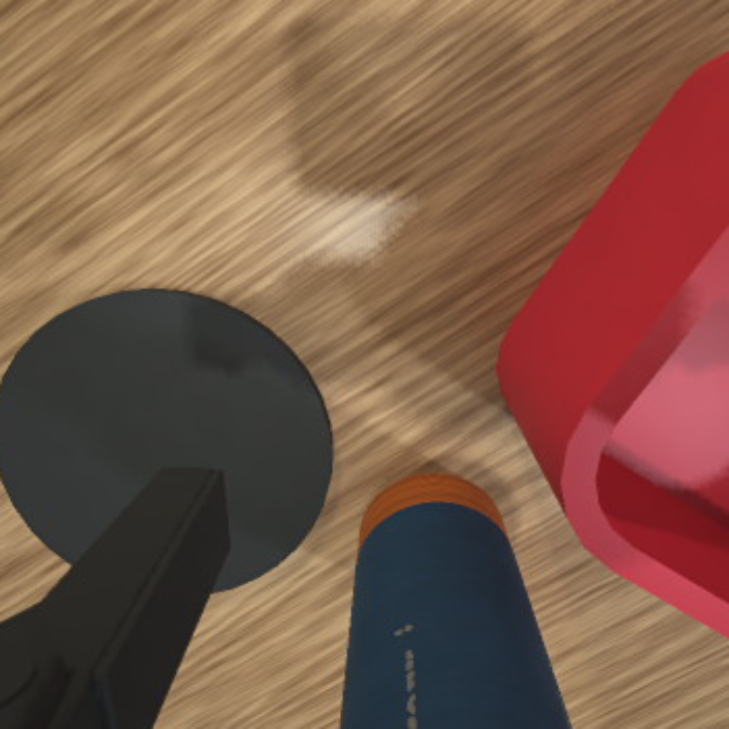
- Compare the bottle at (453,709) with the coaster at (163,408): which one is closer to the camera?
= bottle
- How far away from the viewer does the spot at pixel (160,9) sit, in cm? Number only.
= 12.1
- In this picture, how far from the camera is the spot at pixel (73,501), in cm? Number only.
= 16.7
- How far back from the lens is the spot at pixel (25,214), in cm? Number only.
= 14.1
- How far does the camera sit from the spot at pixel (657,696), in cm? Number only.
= 18.8
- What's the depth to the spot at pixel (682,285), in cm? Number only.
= 8.0
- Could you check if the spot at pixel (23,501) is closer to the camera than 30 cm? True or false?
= true
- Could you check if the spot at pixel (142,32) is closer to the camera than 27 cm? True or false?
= true
